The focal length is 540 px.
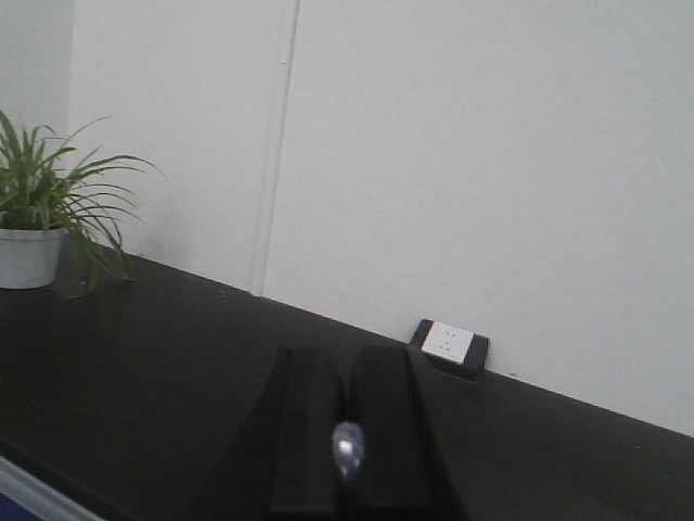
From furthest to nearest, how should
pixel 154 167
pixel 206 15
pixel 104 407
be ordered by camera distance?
pixel 154 167
pixel 206 15
pixel 104 407

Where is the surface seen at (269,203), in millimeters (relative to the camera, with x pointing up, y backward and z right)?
(99, -1278, -185)

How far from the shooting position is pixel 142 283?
4.100 ft

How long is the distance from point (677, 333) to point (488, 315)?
0.326m

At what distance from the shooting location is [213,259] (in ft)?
4.527

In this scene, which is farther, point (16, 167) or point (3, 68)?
point (3, 68)

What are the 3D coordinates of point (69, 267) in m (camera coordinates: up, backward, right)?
(-0.053, -1.282, -0.659)

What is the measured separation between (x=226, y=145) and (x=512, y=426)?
896mm

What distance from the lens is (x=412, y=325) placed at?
1.164m

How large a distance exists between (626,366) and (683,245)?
241 mm

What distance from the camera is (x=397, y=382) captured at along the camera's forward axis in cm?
10.2

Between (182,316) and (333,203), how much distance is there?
0.404 metres

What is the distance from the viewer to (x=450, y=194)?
109.4 centimetres

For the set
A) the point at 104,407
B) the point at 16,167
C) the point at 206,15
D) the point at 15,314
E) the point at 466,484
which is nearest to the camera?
the point at 466,484

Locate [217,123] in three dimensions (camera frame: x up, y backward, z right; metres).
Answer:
(0.300, -1.320, -0.319)

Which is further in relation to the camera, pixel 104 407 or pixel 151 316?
pixel 151 316

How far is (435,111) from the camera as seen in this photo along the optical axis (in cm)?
108.8

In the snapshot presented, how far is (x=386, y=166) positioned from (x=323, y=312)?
1.216 feet

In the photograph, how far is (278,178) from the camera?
1.266 m

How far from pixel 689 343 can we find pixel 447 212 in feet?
1.595

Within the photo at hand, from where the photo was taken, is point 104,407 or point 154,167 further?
point 154,167

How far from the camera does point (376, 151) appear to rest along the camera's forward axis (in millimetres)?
1151

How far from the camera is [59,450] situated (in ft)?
1.979
